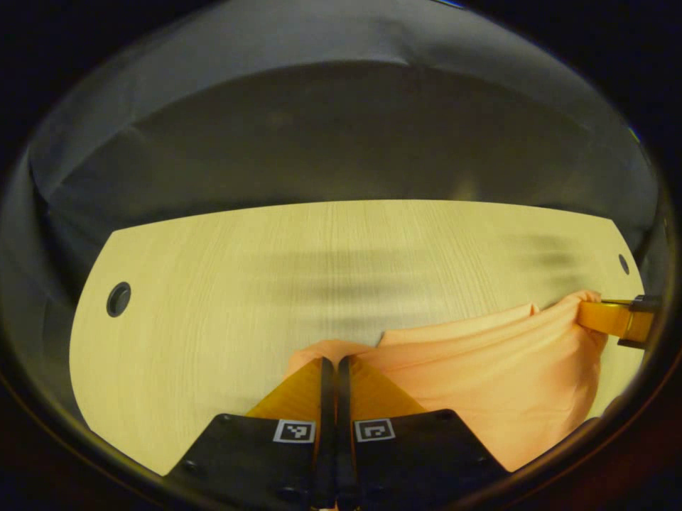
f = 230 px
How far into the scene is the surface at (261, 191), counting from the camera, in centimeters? 27.8
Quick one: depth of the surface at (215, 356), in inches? 6.6
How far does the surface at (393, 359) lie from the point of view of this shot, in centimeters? 15.0
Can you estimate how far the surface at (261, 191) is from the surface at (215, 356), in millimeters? 232
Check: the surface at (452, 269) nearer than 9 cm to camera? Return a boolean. False
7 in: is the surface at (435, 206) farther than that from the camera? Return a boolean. True
